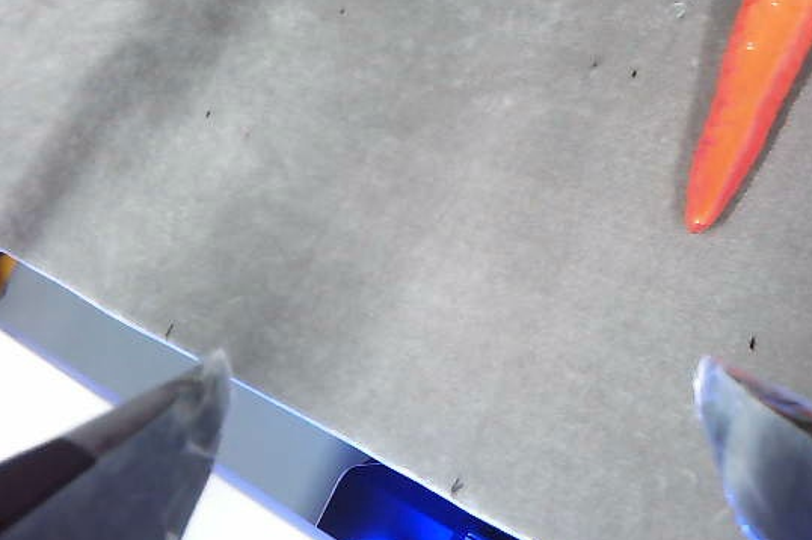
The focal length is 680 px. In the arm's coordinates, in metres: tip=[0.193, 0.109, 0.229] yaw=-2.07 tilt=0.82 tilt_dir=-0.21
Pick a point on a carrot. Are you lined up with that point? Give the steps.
Carrot: pixel (784, 5)
Spot straight below the gripper: (599, 474)
Error right in the picture ~ 0.110 m
Error up in the picture ~ 0.212 m
Picture right, in the arm's axes = (cos(yaw), sin(yaw)) = (cos(-2.07), sin(-2.07)) = (-0.479, -0.878)
Picture up, in the arm's axes = (-sin(yaw), cos(yaw)) = (0.878, -0.479)
Move = error right * picture right + error up * picture up = 0.110 * (-0.479, -0.878) + 0.212 * (0.878, -0.479) = (0.133, -0.198) m
New position = tip + move = (0.193, 0.109) + (0.133, -0.198) = (0.326, -0.089) m
Distance to move = sqrt(0.133**2 + (-0.198)**2) = 0.239 m
Lined up (within 0.02 m)? 0.239 >= 0.02, so no
